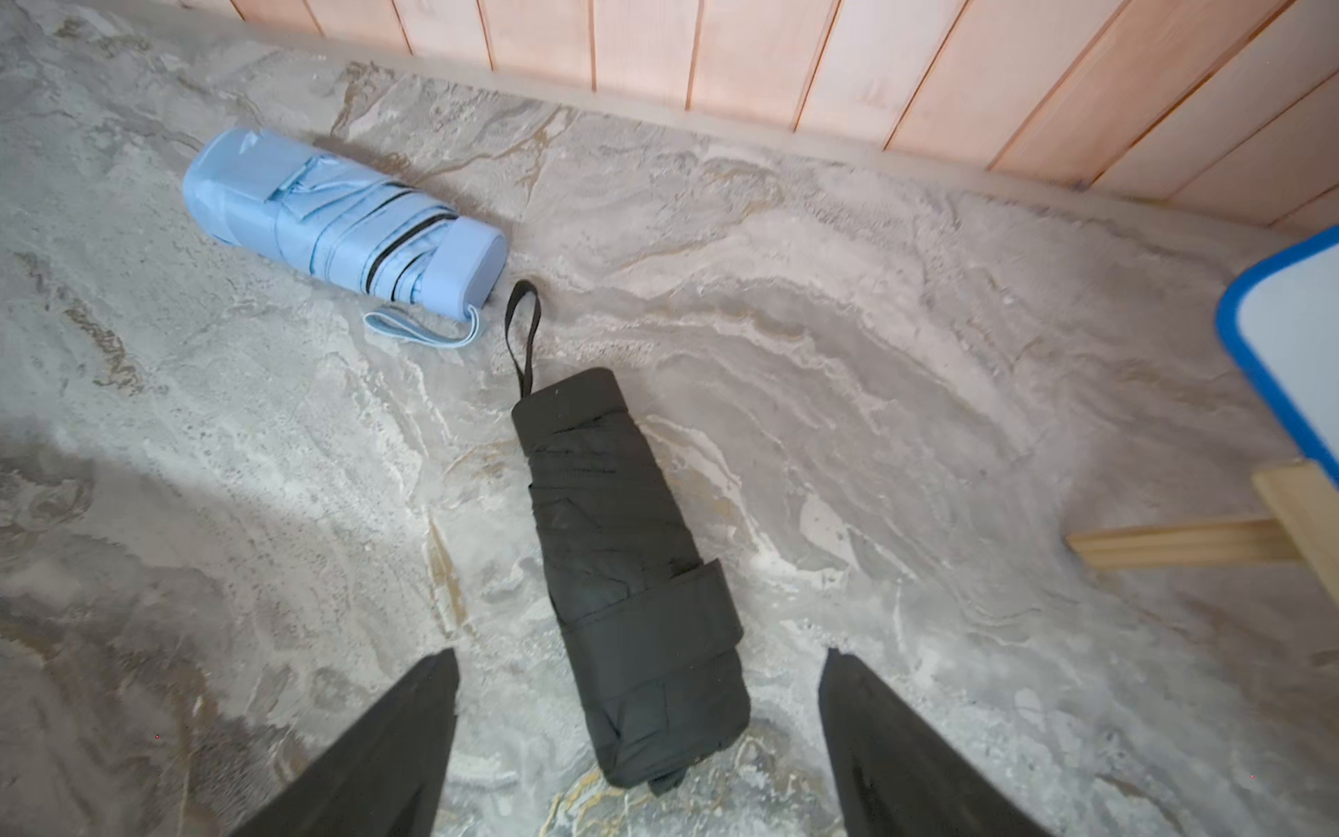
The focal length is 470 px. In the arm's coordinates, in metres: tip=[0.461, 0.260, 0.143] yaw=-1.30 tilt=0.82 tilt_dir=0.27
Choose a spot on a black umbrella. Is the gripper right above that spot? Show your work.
Black umbrella: pixel (648, 620)
Where the gripper would land: (646, 641)
Offset right in the picture ≈ 0.001 m
Offset up in the picture ≈ 0.007 m
Picture right, in the arm's axes = (cos(yaw), sin(yaw)) = (cos(-1.30), sin(-1.30)) = (0.267, -0.964)
Picture up, in the arm's axes = (-sin(yaw), cos(yaw)) = (0.964, 0.267)
Move = offset right × picture right + offset up × picture up = 0.001 × (0.267, -0.964) + 0.007 × (0.964, 0.267) = (0.007, 0.001) m
Target = tip + move = (0.461, 0.260) + (0.007, 0.001) = (0.468, 0.261) m
Length of the move = √(0.007² + 0.001²) = 0.007 m
Lined up (within 0.02 m)? 0.007 < 0.02, so yes
